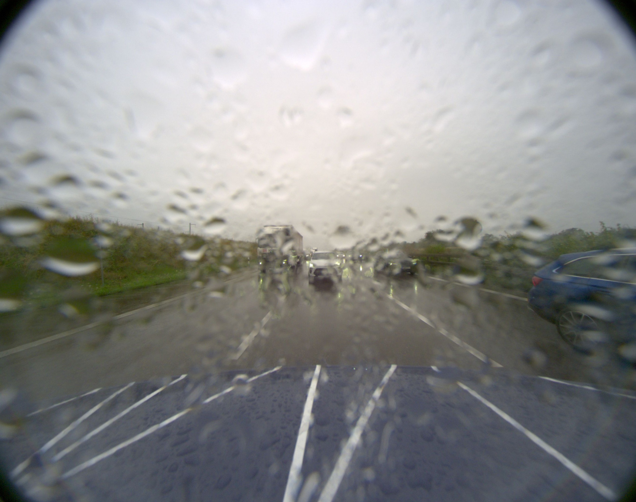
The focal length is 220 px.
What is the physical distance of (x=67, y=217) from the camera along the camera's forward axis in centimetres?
1521

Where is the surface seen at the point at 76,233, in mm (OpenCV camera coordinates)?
(-16301, -1310, 15001)

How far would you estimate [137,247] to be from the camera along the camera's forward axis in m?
17.2

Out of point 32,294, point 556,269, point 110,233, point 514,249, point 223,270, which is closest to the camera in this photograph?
point 556,269

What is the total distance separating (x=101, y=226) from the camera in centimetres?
1793

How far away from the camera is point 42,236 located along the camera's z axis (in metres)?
12.7

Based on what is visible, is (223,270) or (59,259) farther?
(223,270)

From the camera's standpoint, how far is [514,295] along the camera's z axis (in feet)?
13.8

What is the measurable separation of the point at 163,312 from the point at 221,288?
4.17 m

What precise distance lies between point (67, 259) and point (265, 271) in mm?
11049

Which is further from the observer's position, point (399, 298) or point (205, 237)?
point (205, 237)

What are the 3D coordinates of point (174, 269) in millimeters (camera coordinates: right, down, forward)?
(-12148, 1300, 18755)

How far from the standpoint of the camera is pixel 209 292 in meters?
9.94

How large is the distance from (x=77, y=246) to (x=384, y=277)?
746 inches

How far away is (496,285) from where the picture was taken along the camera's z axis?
8.50 metres

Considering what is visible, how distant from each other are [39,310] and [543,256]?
647 inches

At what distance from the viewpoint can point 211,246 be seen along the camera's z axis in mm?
30844

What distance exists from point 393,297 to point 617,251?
5653mm

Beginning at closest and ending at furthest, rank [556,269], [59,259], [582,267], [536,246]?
[582,267] → [556,269] → [536,246] → [59,259]

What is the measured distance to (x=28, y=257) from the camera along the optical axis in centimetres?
1081

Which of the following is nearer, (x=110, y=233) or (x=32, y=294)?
(x=32, y=294)

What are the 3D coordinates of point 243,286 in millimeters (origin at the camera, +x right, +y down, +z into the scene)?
(-3824, 1665, 11221)

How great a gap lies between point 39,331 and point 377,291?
972 cm
